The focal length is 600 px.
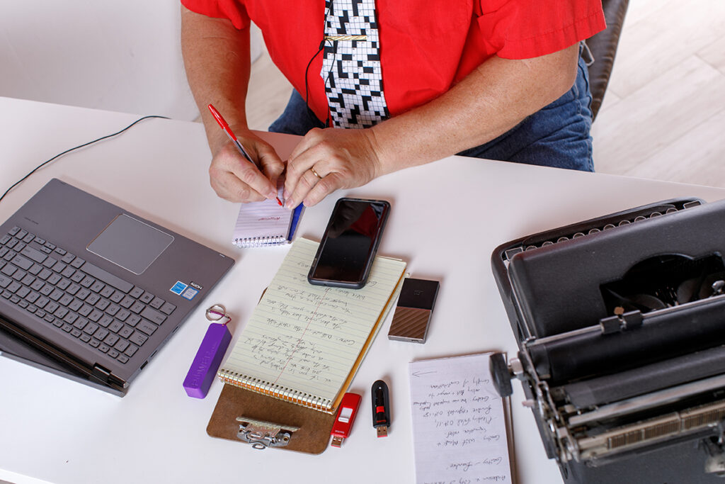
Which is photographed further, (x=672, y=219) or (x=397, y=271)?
(x=397, y=271)

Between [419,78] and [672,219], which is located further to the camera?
[419,78]

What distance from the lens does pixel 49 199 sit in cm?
117

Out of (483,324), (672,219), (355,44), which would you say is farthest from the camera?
(355,44)

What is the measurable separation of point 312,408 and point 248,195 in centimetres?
42

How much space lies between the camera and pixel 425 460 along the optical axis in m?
0.82

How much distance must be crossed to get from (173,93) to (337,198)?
157cm

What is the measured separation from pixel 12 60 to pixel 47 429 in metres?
1.37

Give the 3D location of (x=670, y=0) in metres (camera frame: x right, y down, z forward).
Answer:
(1.35, -1.06, 2.66)

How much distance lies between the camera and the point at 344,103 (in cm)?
126

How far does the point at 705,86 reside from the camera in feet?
7.66

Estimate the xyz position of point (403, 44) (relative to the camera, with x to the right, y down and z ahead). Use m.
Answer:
(0.08, -0.37, 1.13)

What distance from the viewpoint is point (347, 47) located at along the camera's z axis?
1.16 meters

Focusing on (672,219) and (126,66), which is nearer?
(672,219)

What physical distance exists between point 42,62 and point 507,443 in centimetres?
184

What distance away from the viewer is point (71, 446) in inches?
35.4

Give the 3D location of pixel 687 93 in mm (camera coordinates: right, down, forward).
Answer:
(1253, -573, 2330)

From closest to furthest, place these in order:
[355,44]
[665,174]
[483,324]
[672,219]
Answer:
[672,219]
[483,324]
[355,44]
[665,174]

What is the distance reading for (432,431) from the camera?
84cm

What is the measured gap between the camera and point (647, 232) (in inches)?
31.0

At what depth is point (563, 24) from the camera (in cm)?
101

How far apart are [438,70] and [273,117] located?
1.52m

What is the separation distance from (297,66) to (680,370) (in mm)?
946
